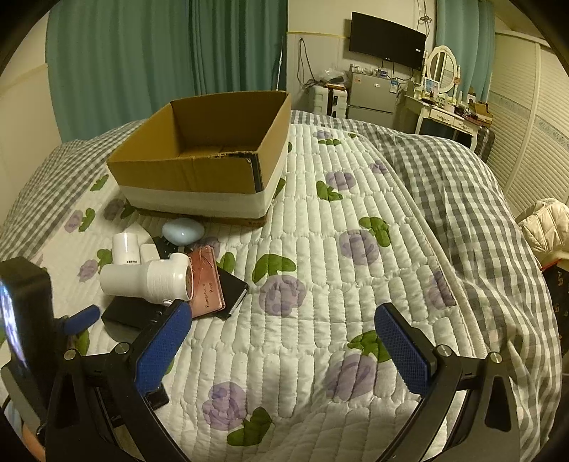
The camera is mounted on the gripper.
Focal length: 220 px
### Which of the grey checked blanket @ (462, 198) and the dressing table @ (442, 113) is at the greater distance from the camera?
dressing table

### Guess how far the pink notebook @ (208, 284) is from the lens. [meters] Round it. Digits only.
0.20

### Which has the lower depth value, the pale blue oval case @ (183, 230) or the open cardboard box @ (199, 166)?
open cardboard box

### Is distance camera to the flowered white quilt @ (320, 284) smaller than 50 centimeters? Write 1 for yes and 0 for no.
1

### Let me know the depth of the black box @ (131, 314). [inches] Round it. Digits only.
6

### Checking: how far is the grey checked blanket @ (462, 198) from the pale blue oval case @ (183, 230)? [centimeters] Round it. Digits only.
34

